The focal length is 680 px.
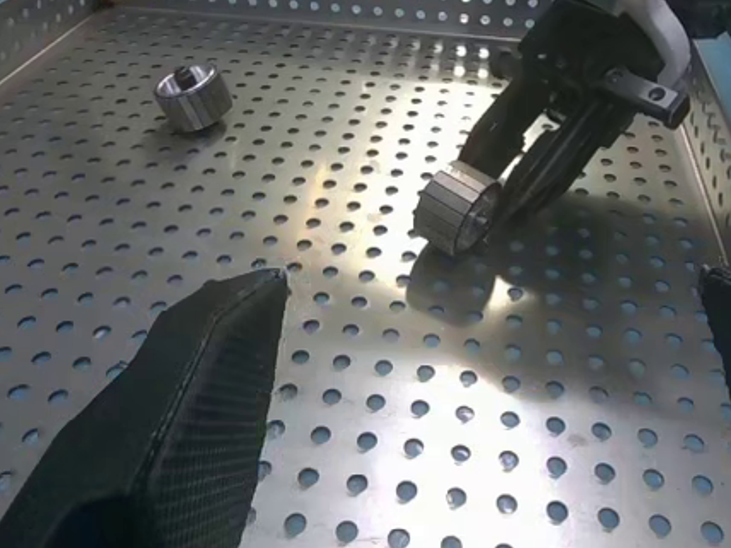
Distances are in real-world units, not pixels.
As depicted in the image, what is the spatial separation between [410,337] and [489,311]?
0.03 meters

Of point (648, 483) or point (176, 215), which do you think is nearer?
point (648, 483)

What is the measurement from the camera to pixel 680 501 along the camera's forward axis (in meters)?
0.19

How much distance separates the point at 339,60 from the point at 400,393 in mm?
256

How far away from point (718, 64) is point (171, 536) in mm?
434

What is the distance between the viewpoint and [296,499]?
0.20m

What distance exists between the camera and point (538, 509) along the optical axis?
19.2 cm

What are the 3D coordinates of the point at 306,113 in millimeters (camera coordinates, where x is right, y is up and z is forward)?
(-31, 87, 361)

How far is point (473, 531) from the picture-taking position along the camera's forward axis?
0.615 feet

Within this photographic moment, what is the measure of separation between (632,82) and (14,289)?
0.832 ft

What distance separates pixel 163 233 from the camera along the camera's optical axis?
288 millimetres

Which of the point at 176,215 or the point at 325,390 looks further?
the point at 176,215

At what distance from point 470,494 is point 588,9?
0.19 meters

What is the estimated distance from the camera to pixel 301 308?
9.99 inches

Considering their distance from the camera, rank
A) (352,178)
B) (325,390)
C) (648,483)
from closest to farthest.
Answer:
(648,483), (325,390), (352,178)

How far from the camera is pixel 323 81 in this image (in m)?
0.39

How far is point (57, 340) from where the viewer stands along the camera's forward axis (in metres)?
0.24

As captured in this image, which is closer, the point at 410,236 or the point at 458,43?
the point at 410,236

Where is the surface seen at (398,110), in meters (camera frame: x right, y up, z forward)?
(0.019, 0.090, 0.363)

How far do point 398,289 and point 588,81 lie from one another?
0.376 feet

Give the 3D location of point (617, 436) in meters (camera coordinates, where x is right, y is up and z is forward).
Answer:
(0.079, -0.051, 0.207)

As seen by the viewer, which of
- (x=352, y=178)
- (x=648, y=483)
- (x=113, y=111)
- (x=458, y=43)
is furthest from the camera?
(x=458, y=43)

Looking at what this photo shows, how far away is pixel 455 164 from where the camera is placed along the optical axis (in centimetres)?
26.9
